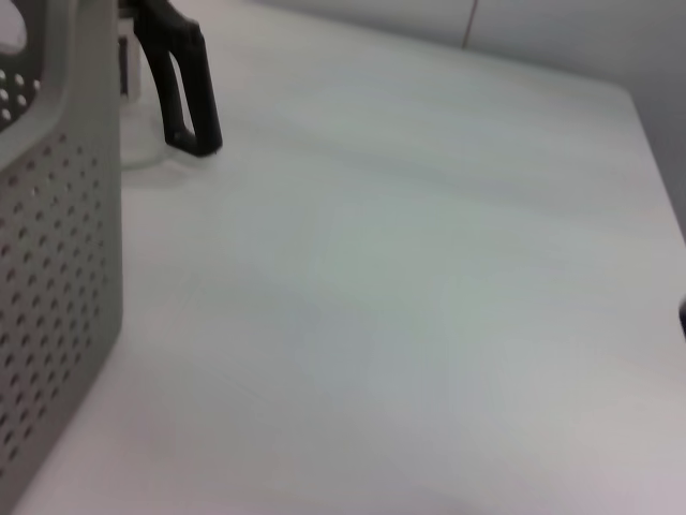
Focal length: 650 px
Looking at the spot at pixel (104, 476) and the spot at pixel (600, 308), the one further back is the spot at pixel (600, 308).
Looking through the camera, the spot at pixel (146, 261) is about 39.5 cm away.
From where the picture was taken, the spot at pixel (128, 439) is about 29.9 cm away.
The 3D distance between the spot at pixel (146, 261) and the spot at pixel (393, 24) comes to 53.3 cm.
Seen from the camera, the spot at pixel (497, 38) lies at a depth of 78.8 cm.
